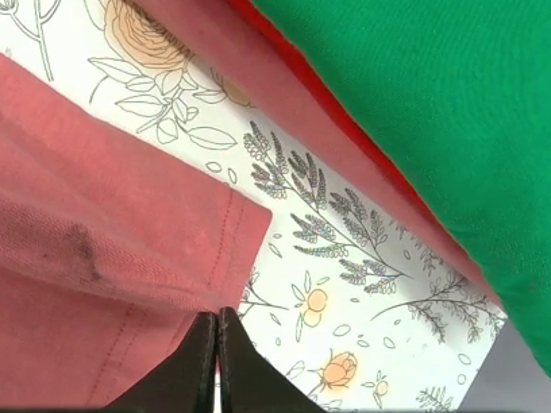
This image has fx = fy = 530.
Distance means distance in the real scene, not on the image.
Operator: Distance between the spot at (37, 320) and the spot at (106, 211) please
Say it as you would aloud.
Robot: forty-eight millimetres
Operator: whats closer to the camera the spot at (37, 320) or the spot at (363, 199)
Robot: the spot at (37, 320)
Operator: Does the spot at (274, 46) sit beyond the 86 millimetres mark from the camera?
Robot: yes
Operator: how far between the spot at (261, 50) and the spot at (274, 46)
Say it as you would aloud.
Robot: five millimetres
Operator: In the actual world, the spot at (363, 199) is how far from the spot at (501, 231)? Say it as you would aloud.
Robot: seventy-nine millimetres
